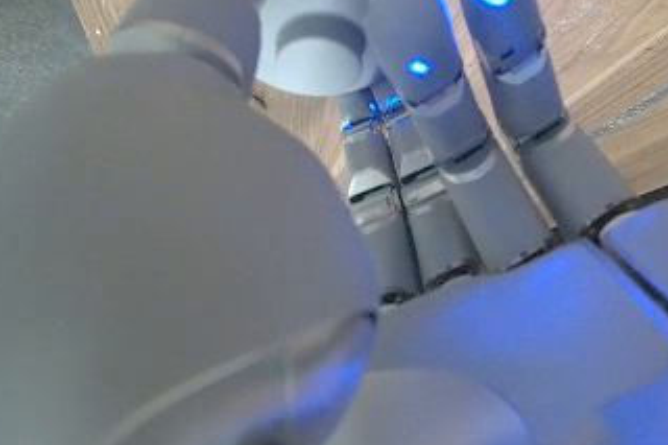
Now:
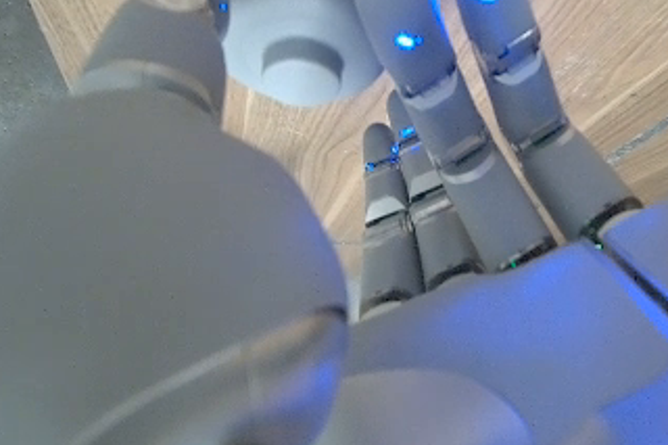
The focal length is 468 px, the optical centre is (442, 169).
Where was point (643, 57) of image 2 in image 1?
[662, 7]
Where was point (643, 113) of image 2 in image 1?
[658, 70]
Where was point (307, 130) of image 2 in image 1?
hidden
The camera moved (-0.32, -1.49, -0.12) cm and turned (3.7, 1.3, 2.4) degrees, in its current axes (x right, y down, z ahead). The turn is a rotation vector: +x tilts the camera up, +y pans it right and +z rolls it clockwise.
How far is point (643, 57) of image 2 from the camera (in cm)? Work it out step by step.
Match in image 1: (662, 7)
Lens distortion: small, but non-square pixels can throw off triangulation
Depth ~ 33.8 cm
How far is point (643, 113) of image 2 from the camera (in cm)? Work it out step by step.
Match in image 1: (658, 70)
Lens distortion: small, but non-square pixels can throw off triangulation
Depth ~ 41.7 cm
